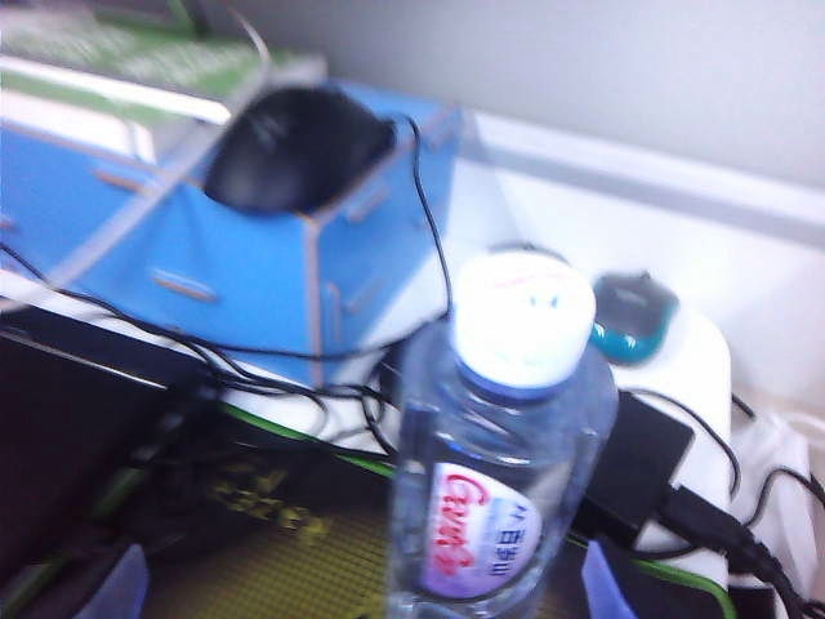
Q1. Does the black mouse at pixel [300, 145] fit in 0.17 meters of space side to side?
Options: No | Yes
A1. Yes

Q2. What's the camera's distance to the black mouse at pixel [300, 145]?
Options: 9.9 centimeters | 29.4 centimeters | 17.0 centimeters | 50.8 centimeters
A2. 29.4 centimeters

